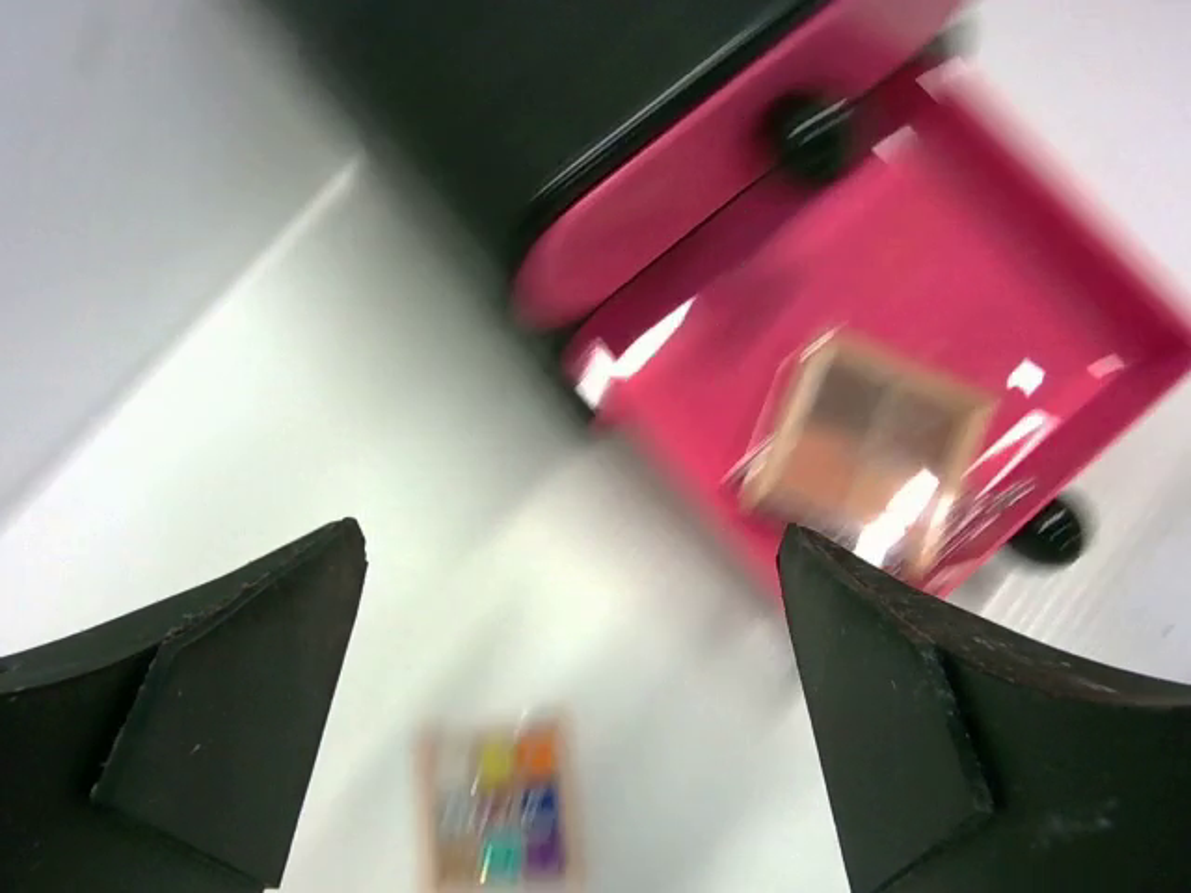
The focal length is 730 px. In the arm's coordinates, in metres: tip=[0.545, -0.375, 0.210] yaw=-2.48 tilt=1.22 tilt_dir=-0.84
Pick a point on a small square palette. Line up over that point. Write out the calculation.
Small square palette: pixel (497, 782)
Where the gripper would land: (667, 627)
Error right in the image ≈ -0.076 m
Error up in the image ≈ -0.064 m
Image right, in the arm's axes = (cos(yaw), sin(yaw)) = (cos(-2.48), sin(-2.48)) = (-0.789, -0.614)
Image up, in the arm's axes = (-sin(yaw), cos(yaw)) = (0.614, -0.789)
Move = error right × image right + error up × image up = -0.076 × (-0.789, -0.614) + (-0.064) × (0.614, -0.789) = (0.021, 0.097) m
Target = tip + move = (0.545, -0.375) + (0.021, 0.097) = (0.566, -0.278) m
Distance to move = √(0.021² + 0.097²) = 0.099 m
Lined up to begin with (within 0.02 m)? 0.099 ≥ 0.02, so no
